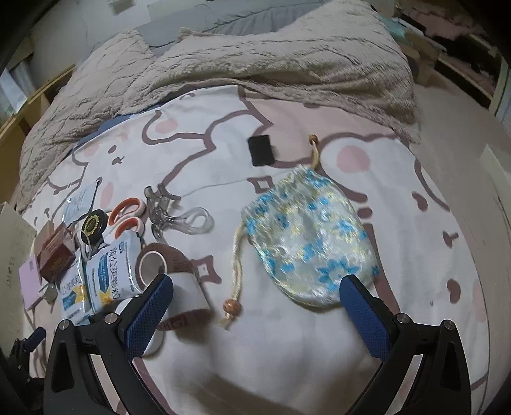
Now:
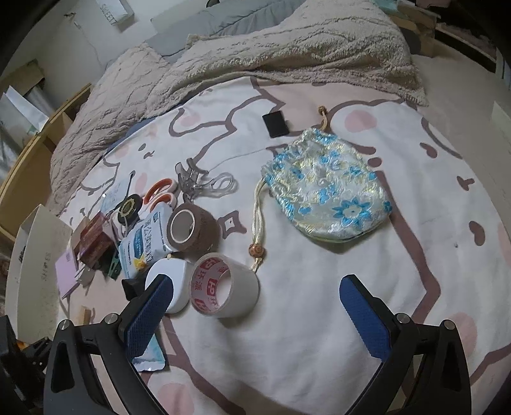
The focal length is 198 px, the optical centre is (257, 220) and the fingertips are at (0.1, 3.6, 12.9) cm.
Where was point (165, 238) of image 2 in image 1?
[133, 277]
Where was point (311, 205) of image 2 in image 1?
[294, 261]
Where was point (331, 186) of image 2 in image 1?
[318, 240]
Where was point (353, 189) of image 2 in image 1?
[341, 247]
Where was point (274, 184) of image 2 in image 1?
[255, 233]
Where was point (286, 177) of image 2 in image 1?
[269, 224]
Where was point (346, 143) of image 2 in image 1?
[338, 188]
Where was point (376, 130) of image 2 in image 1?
[369, 174]
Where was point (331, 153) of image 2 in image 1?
[321, 199]
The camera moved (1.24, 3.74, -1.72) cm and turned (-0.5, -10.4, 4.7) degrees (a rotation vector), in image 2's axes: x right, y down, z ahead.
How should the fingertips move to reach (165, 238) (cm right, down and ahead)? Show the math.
Match in image 1: (133, 277)
Lens distortion: too large to triangulate
Depth by eye ≈ 17.6 cm
Right of the camera ≈ -8.8 cm
Down from the camera ≈ 1.8 cm
From the fingertips = (right, down, depth) − fingertips = (-8.8, 1.8, 17.6) − (0.1, 3.6, 12.9) = (-8.9, -1.8, 4.7) cm
Between the fingers? no
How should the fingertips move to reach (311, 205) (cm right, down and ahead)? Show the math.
Match in image 1: (294, 261)
Lens distortion: small
Without the rotation = (294, 261) rotated by (0.5, 10.4, -4.7) degrees = (336, 257)
Disparity in y = 257 − 205 = 52 px
Pixels from centre = 257 − 220 = 37 px
Depth = (focal length × move down − pixels from centre × move ahead) ÷ disparity = (198 × 3.74 − 37 × (-1.72)) ÷ 52 = (740.52 − (-63.64)) ÷ 52 = 804.16 ÷ 52 = 15.5 cm
Right of the camera ≈ 4.4 cm
Down from the camera ≈ -1.2 cm
From the fingertips = (right, down, depth) − fingertips = (4.4, -1.2, 15.5) − (0.1, 3.6, 12.9) = (4.3, -4.8, 2.6) cm
Between the fingers? no
